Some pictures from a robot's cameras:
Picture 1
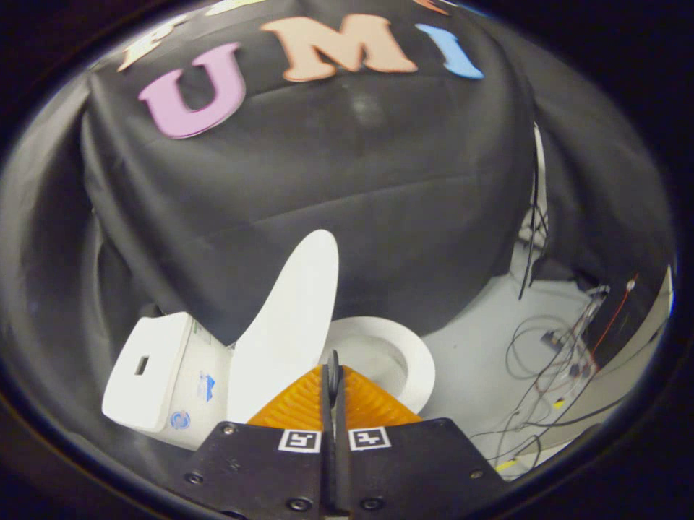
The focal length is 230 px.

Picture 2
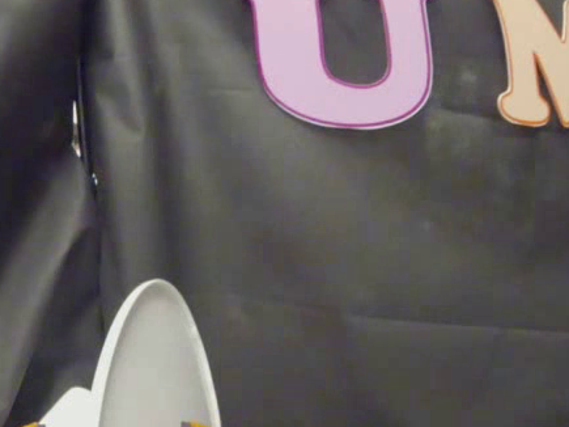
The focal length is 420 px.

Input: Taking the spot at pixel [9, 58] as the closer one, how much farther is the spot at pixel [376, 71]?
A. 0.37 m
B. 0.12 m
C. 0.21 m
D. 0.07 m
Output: C.
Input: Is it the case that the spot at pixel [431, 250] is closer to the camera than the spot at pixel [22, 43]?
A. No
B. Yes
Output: A.
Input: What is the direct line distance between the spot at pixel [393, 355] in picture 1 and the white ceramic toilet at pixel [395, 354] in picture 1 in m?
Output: 0.01 m
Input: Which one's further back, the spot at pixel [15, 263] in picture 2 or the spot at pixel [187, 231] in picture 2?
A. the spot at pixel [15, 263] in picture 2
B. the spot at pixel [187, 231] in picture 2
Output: B.
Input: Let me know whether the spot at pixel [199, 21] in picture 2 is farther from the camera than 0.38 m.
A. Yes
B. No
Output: A.
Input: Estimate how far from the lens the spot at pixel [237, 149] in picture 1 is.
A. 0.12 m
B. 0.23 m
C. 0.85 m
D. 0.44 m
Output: D.
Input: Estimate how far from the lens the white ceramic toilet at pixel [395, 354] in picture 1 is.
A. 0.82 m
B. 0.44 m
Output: B.
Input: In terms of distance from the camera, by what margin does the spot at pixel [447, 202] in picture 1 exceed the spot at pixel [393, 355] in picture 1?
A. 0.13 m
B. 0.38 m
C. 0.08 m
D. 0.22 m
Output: A.
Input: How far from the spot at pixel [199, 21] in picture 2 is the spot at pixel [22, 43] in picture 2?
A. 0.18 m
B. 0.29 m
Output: B.
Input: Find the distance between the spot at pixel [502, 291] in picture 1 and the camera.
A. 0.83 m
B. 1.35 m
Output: A.
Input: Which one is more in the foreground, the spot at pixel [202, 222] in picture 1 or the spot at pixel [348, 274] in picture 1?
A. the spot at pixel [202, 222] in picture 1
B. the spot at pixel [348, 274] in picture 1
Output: A.
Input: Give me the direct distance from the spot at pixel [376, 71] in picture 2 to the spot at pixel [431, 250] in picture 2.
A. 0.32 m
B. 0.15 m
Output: A.
